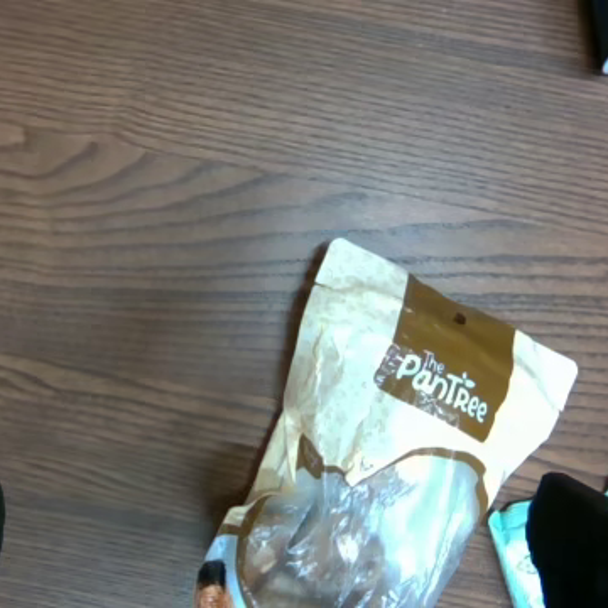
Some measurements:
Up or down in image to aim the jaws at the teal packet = down
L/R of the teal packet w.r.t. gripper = right
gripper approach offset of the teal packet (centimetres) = 14.2
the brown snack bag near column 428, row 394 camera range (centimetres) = 25.9
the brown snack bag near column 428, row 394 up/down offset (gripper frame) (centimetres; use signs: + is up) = -7.9
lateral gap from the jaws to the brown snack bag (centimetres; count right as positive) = 8.2
